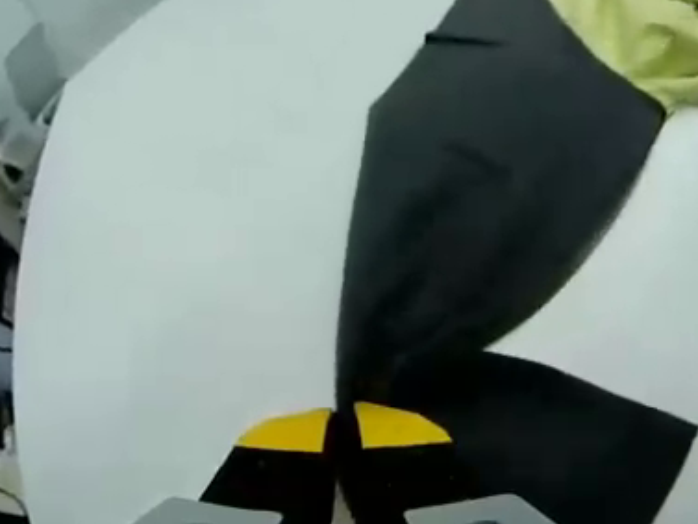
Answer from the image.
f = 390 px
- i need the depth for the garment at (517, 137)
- 0.151 m.
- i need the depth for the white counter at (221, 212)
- 0.204 m.
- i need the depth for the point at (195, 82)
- 0.307 m.
